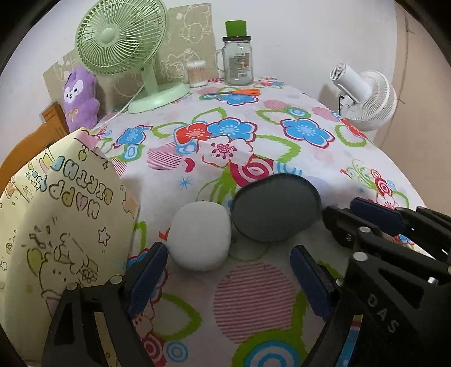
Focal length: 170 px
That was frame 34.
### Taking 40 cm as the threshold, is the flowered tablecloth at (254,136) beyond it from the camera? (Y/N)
N.

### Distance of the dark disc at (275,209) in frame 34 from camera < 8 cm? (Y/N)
N.

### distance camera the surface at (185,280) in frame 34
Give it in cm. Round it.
11

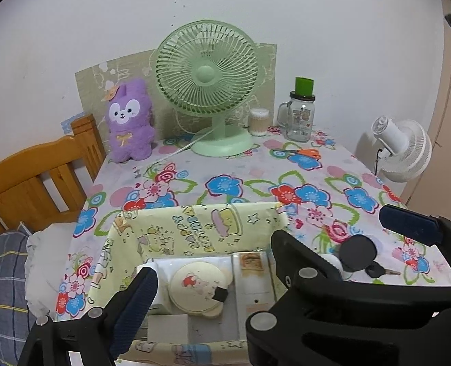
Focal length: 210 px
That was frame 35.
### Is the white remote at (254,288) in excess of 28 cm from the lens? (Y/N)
N.

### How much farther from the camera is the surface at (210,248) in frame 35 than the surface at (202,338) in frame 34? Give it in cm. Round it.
17

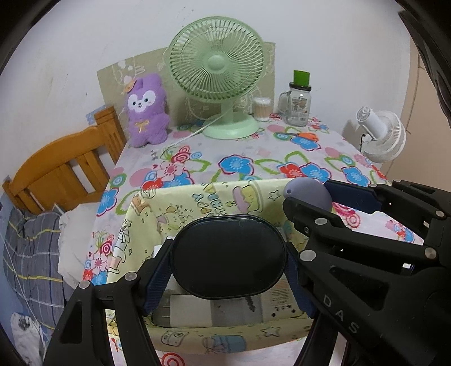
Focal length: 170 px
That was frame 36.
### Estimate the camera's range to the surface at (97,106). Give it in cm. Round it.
41

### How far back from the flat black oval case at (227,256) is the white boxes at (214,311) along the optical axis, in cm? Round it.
5

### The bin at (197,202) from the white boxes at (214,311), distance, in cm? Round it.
12

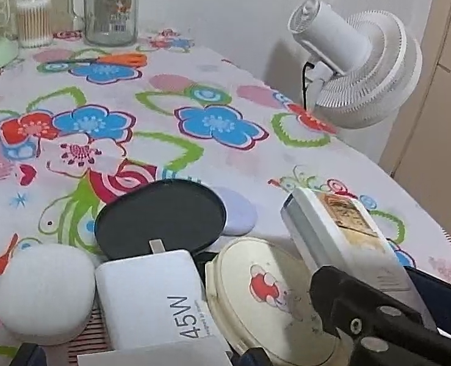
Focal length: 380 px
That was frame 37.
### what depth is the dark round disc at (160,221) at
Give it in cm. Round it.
20

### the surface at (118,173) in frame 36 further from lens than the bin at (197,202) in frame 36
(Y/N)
Y.

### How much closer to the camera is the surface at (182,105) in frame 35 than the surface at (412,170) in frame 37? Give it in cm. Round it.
79

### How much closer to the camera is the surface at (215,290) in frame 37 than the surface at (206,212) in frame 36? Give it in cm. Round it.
5

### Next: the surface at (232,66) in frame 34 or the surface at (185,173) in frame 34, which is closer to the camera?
surface at (185,173) in frame 34

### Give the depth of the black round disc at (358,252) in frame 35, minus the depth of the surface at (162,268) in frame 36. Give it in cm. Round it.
17

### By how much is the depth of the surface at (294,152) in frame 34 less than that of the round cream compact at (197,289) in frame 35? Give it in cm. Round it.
4

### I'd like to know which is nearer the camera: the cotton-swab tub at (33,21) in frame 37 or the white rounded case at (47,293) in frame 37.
white rounded case

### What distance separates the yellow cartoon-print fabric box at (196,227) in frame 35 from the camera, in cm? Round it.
24

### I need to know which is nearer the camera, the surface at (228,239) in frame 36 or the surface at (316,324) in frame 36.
surface at (316,324) in frame 36

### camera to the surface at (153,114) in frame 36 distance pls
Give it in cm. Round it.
42

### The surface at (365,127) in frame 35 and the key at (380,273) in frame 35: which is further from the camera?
surface at (365,127) in frame 35

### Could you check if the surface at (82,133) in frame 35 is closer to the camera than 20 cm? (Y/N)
N.

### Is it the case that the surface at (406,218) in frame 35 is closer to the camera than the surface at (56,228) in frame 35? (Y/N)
Y.

